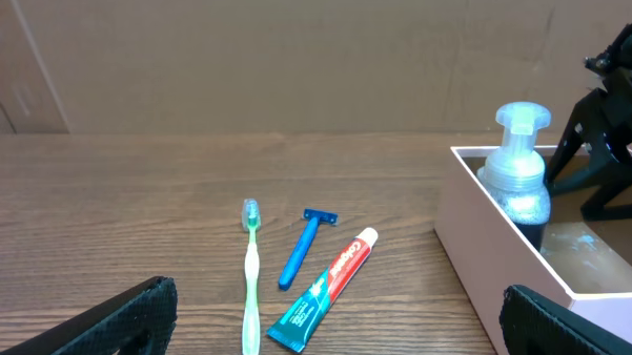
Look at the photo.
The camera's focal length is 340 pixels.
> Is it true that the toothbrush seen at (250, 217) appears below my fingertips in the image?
No.
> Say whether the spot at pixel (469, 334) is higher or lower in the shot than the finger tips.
The spot at pixel (469, 334) is lower in the shot.
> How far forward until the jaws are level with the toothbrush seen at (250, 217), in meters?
I'd say 0.242 m.
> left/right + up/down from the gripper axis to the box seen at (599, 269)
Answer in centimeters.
You'd move 26.2 cm right and 15.8 cm down.
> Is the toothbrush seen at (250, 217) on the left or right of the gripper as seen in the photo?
For the toothbrush seen at (250, 217), it's left.
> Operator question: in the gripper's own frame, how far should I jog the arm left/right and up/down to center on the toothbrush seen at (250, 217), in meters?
Go 0.093 m left and 0.131 m down.
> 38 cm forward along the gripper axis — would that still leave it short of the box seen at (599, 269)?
no
